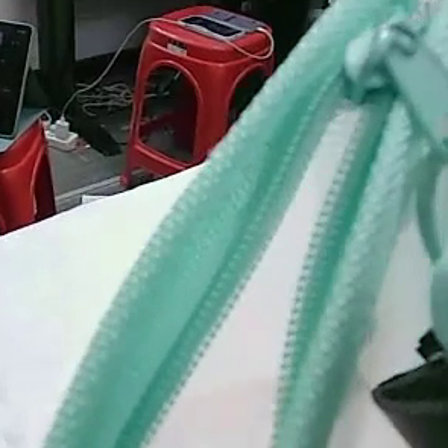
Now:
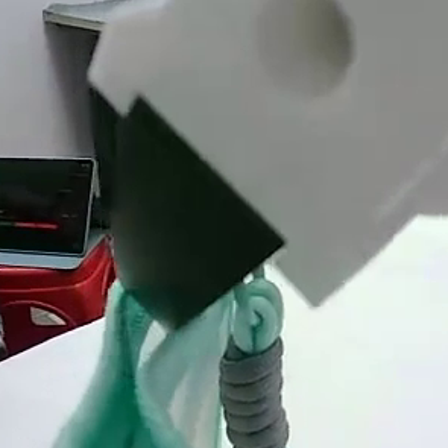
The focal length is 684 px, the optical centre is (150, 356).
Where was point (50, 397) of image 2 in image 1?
out of view
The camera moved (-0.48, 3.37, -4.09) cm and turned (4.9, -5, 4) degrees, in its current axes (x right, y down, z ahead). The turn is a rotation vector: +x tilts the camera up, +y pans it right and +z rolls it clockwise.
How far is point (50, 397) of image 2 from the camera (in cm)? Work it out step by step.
In image 1: out of view, so can't triangulate
Depth by eye ≈ 38.4 cm
